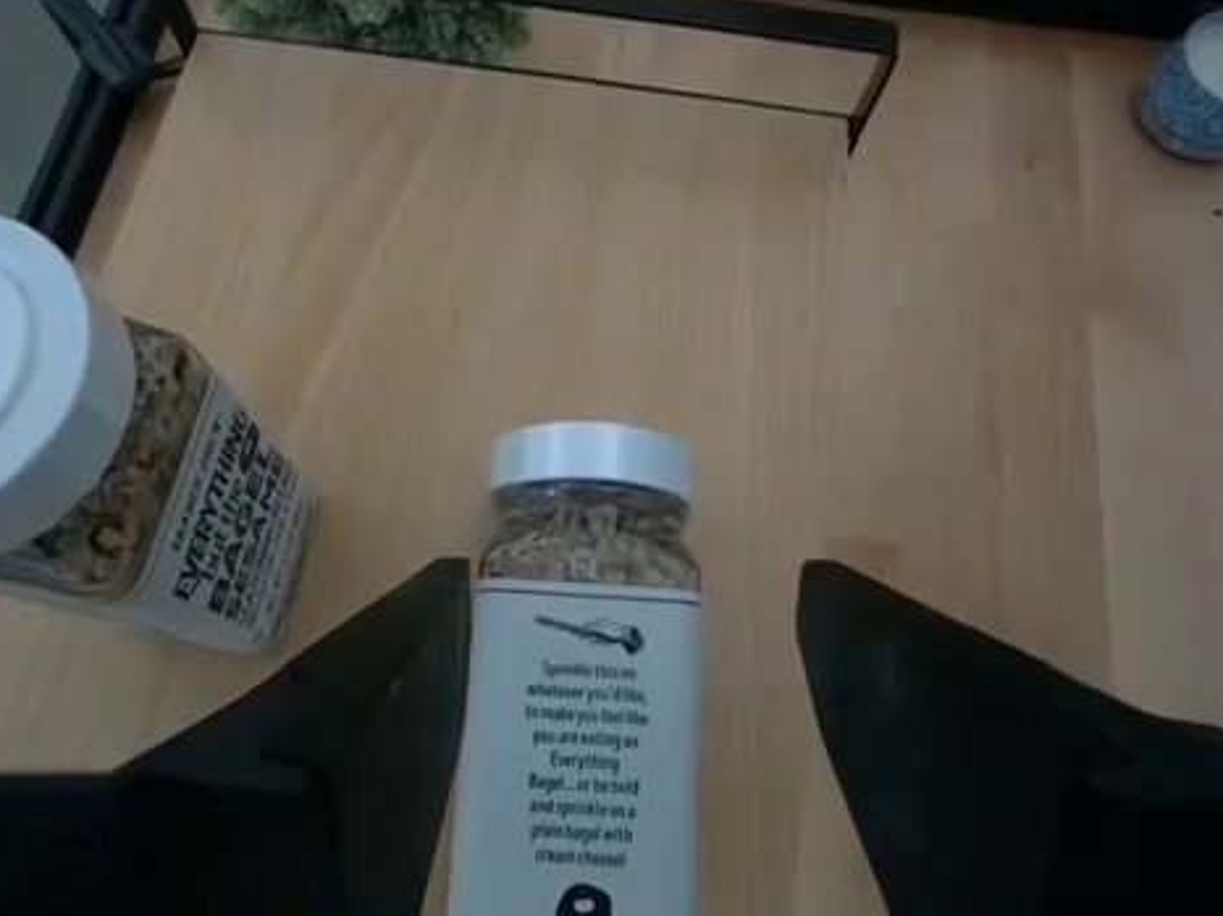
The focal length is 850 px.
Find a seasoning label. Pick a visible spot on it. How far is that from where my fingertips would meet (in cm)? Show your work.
Where the fingertips would meet: at (638, 600), depth ≈ 11.0 cm
Seasoning label: at (224, 562), depth ≈ 14.1 cm
Ahead = object depth - fingertip depth = 14.1 - 11.0 = 3.1 cm
Right of the fingertips ≈ -6.6 cm
Down from the fingertips ≈ 0.0 cm
Distance = √(ahead² + right² + down²) = √(3.1² + (-6.6)² + 0.0²) = 7.3 cm
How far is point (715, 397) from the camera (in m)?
0.21
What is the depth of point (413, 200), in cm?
22.5
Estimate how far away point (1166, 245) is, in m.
0.39
